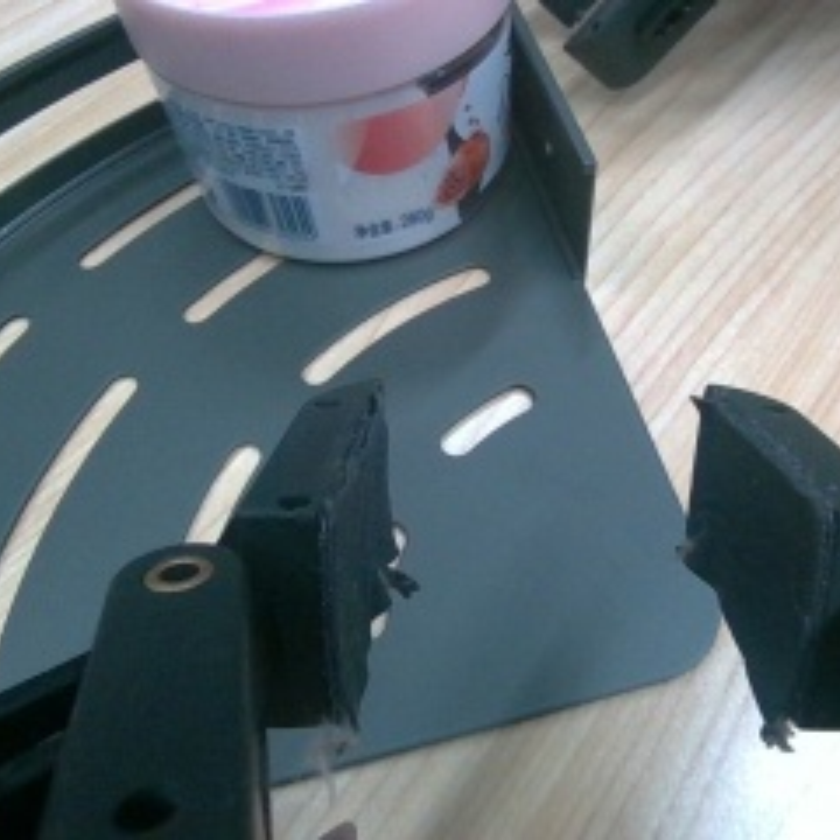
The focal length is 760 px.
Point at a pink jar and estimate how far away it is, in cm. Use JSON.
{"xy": [334, 96], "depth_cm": 16.1}
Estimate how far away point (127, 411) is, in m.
0.186
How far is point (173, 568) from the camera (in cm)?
7.2
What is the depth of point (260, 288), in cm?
20.5
